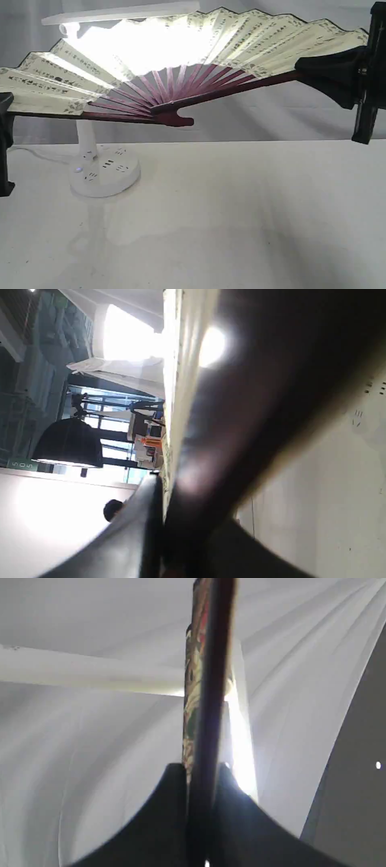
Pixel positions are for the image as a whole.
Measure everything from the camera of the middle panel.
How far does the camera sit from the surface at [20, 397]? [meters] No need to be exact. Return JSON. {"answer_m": 5.1}
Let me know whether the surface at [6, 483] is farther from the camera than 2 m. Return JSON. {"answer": true}
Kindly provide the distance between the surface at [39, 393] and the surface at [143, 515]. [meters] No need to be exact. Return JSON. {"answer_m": 5.5}
